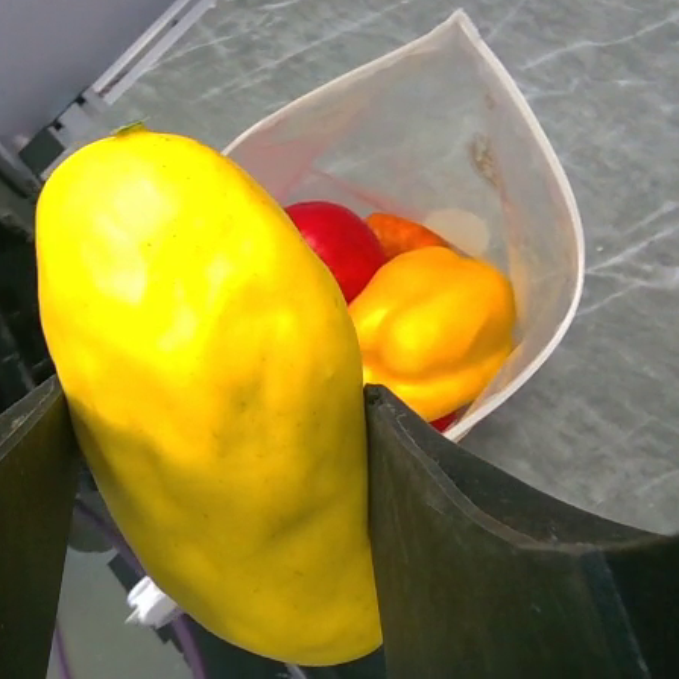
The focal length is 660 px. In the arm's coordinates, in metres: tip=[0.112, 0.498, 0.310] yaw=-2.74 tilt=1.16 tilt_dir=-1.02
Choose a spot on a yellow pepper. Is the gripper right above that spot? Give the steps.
Yellow pepper: at (433, 310)
Spot straight below the gripper: (225, 394)
Gap right in the picture ≈ 0.038 m
Gap up in the picture ≈ 0.053 m
Picture right, in the arm's axes = (cos(yaw), sin(yaw)) = (cos(-2.74), sin(-2.74)) = (-0.920, -0.391)
Picture up, in the arm's axes = (-sin(yaw), cos(yaw)) = (0.391, -0.920)
Move = gap right × picture right + gap up × picture up = 0.038 × (-0.920, -0.391) + 0.053 × (0.391, -0.920) = (-0.014, -0.064) m
New position = tip + move = (0.112, 0.498) + (-0.014, -0.064) = (0.098, 0.434) m
Length of the move = √((-0.014)² + (-0.064)²) = 0.066 m
Lined up (within 0.02 m)? 0.066 ≥ 0.02, so no
